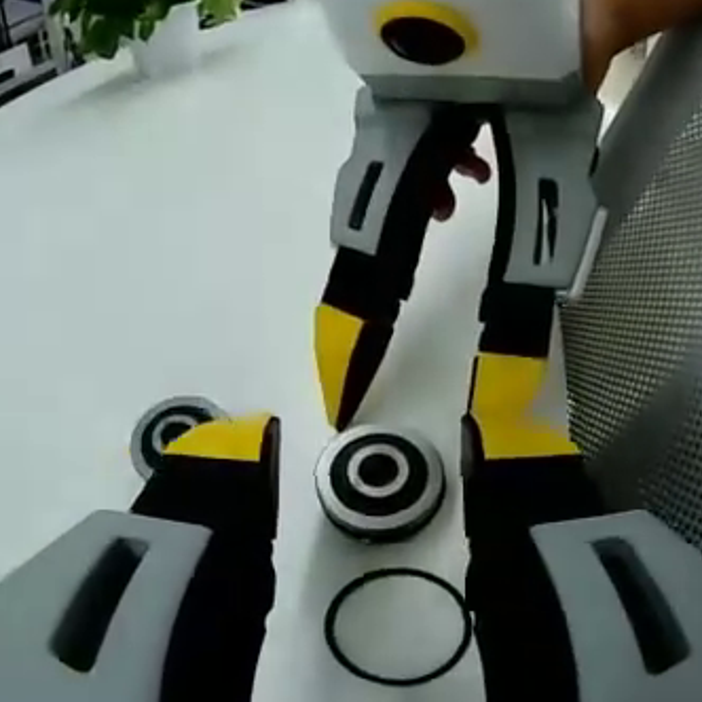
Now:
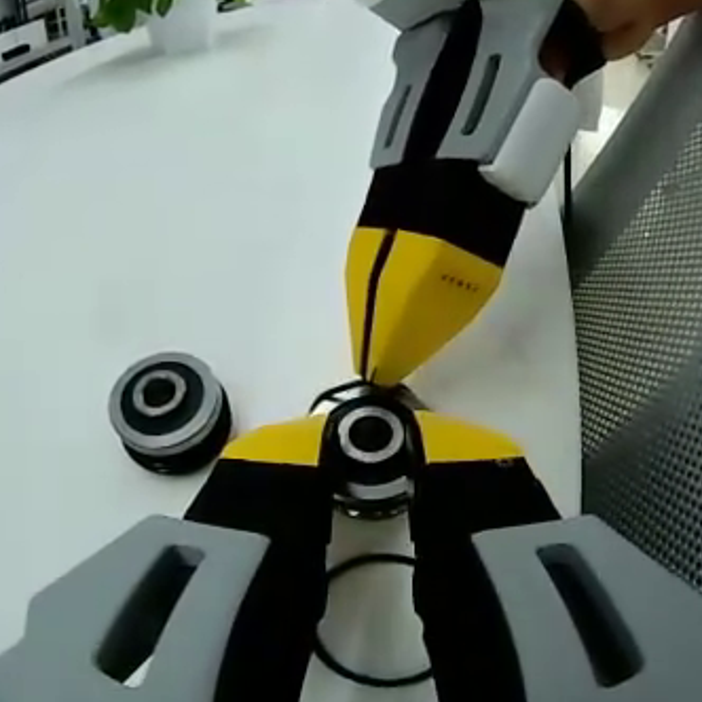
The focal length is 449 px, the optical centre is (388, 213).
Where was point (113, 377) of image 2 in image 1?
[131, 423]
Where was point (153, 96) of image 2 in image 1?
[140, 123]
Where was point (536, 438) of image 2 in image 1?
hidden
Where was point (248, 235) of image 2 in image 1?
[245, 266]
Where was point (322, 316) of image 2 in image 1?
hidden
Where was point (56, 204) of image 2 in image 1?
[52, 241]
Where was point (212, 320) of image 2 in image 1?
[216, 354]
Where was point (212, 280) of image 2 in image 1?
[213, 313]
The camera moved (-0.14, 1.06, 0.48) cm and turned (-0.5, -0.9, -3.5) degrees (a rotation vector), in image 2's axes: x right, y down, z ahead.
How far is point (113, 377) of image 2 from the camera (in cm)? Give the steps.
Match in image 1: (131, 423)
Lens distortion: too large to triangulate
Estimated depth ≈ 15.3 cm
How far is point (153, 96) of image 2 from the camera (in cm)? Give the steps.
Match in image 1: (140, 123)
Lens distortion: too large to triangulate
Estimated depth ≈ 48.7 cm
